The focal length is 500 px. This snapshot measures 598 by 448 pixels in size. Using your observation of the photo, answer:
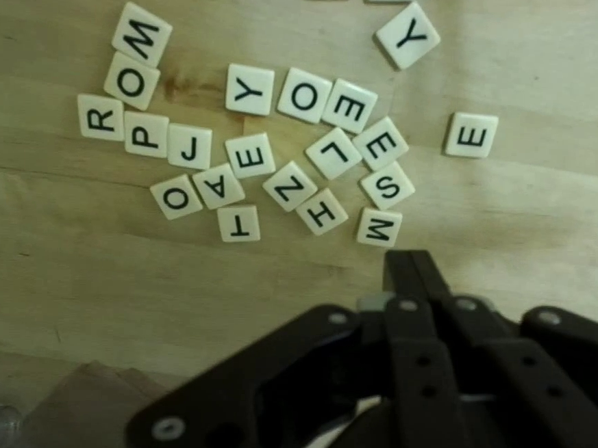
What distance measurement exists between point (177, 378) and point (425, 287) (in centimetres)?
20.7

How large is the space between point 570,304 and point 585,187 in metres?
0.069

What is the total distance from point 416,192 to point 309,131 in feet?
0.188

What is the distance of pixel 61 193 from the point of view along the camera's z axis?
240mm

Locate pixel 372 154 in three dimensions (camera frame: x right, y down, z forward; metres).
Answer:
(0.032, -0.030, 0.219)

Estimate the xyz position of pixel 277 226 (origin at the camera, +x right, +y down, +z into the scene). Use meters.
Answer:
(-0.010, 0.001, 0.243)

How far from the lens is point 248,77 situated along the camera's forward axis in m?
0.205

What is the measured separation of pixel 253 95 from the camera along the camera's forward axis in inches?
8.21

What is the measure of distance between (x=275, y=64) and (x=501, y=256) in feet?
0.467

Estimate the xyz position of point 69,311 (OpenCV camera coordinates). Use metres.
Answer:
(-0.124, 0.048, 0.276)

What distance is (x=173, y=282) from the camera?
0.863 feet

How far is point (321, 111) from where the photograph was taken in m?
0.211

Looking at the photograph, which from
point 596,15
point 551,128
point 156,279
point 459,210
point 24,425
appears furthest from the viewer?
point 24,425

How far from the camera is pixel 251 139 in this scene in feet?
0.716

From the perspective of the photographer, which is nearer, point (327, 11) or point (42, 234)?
point (327, 11)

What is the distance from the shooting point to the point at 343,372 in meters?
0.120

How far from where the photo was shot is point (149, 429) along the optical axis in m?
0.085

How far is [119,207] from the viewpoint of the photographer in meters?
0.242

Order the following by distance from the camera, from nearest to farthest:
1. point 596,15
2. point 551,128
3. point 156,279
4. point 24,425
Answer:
point 596,15, point 551,128, point 156,279, point 24,425

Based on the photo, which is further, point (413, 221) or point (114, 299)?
point (114, 299)

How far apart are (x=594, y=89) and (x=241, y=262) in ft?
0.576

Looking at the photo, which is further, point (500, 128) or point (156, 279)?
point (156, 279)

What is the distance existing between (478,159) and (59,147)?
18.7 centimetres
